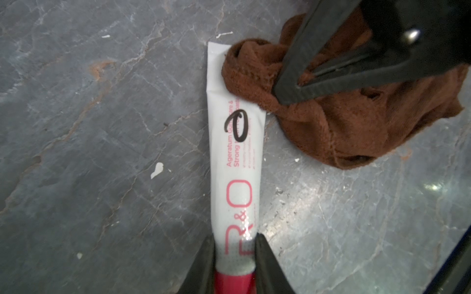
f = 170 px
**Question:** Assuming grippers parked at each side edge of the image and the closer one picks things up, will the right gripper pick up the brown cloth at 346,128?
**Answer:** Yes

**Question:** Would cropping away the right half of this picture keep the part of the brown cloth at 346,128 in view?
**Answer:** No

